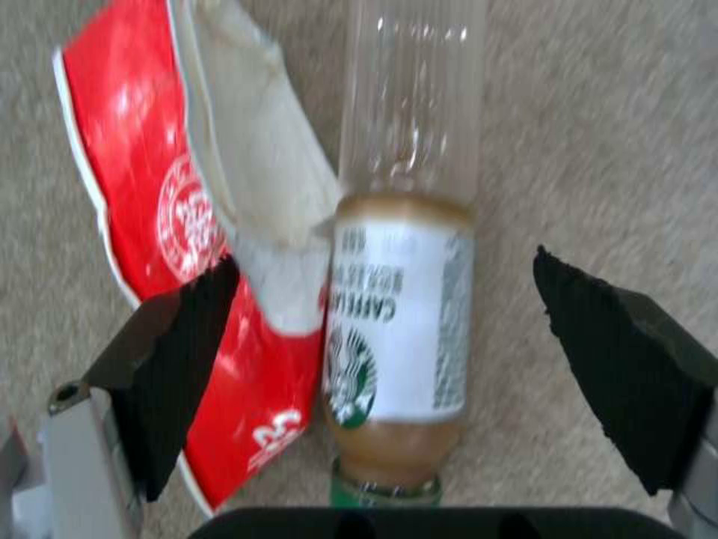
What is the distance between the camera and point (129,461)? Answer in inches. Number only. 2.9
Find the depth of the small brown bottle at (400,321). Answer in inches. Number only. 4.3
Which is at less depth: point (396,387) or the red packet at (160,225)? point (396,387)
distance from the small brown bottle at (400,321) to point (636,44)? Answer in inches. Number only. 6.2
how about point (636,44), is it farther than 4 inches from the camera Yes
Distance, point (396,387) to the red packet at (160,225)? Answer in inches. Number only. 4.2
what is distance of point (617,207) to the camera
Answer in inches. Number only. 6.6
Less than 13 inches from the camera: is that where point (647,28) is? Yes
